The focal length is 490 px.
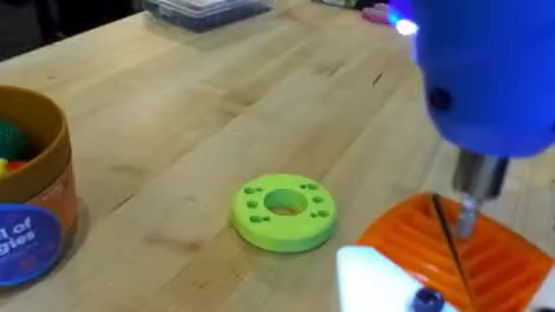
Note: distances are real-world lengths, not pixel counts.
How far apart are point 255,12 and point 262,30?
7.2 centimetres

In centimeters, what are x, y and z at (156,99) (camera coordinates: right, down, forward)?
(-14.2, -6.5, 59.5)

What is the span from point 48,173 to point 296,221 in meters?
0.18

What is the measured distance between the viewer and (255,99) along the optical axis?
2.012 ft

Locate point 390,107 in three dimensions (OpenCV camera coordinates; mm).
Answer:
(146, -62, 622)

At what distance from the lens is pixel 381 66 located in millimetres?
735

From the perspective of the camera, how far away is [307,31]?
0.84m

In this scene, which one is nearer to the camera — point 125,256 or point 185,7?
point 125,256

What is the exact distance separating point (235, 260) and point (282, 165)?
142mm

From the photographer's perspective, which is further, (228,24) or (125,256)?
(228,24)

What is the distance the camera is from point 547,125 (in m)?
0.10

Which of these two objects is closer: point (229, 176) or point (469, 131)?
point (469, 131)

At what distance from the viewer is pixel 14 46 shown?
276.9 centimetres

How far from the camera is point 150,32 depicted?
2.544 feet

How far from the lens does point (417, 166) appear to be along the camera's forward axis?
0.51 metres

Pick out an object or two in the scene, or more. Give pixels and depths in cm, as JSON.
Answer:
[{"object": "green disc", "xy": [283, 210], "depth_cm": 43.0}]

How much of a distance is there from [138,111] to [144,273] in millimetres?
252

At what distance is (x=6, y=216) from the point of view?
1.003 feet
